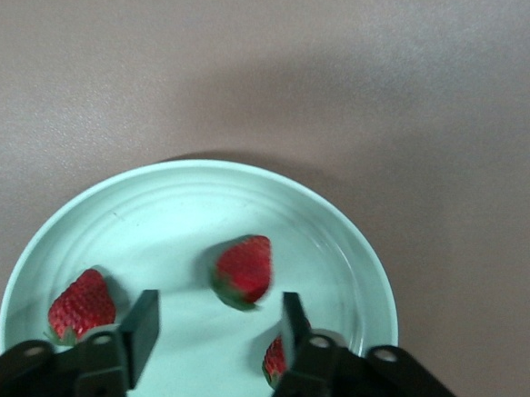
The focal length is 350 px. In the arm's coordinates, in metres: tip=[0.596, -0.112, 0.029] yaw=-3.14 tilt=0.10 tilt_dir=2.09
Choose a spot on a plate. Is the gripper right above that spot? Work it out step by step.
Plate: pixel (347, 239)
Spot straight below the gripper: (220, 290)
Error right in the picture ~ 0.065 m
Error up in the picture ~ 0.033 m
Picture right, in the arm's axes = (cos(yaw), sin(yaw)) = (cos(-3.14), sin(-3.14)) = (-1.000, -0.002)
Picture up, in the arm's axes = (-sin(yaw), cos(yaw)) = (0.002, -1.000)
Move = error right * picture right + error up * picture up = 0.065 * (-1.000, -0.002) + 0.033 * (0.002, -1.000) = (-0.065, -0.033) m
Target = tip + move = (0.596, -0.112) + (-0.065, -0.033) = (0.531, -0.145) m
Distance to move = sqrt((-0.065)**2 + (-0.033)**2) = 0.073 m
Lined up (within 0.02 m)? 0.073 >= 0.02, so no
